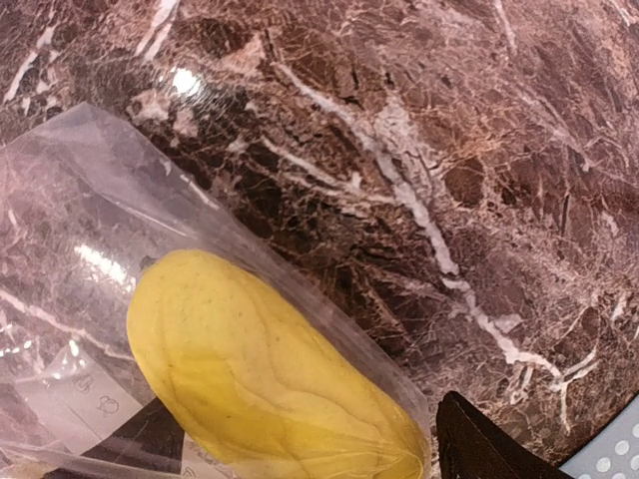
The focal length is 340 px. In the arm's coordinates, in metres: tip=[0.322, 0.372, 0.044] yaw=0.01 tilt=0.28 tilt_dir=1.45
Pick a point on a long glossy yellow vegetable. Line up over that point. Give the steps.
Long glossy yellow vegetable: pixel (247, 376)
Going straight down, the gripper lands at: (311, 413)
Offset right in the image ≈ -0.015 m
Offset up in the image ≈ 0.023 m
Image right, in the arm's axes = (cos(yaw), sin(yaw)) = (cos(0.01), sin(0.01)) = (1.000, 0.010)
Image up, in the arm's axes = (-sin(yaw), cos(yaw)) = (-0.010, 1.000)
Move = offset right * image right + offset up * image up = -0.015 * (1.000, 0.010) + 0.023 * (-0.010, 1.000) = (-0.015, 0.023) m
New position = tip + move = (0.322, 0.372) + (-0.015, 0.023) = (0.307, 0.395) m
Length of the move = sqrt((-0.015)^2 + 0.023^2) = 0.027 m
Lined up already (within 0.02 m)? 0.027 >= 0.02, so no
